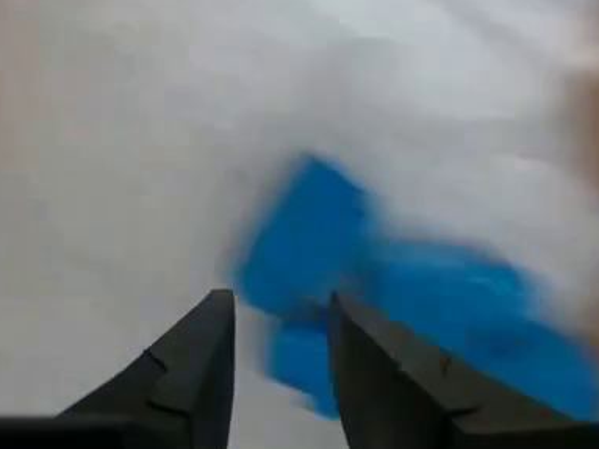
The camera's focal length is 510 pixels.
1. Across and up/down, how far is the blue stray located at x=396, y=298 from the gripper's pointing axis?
Right 4.5 centimetres; down 3.0 centimetres
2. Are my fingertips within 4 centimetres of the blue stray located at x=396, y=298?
No
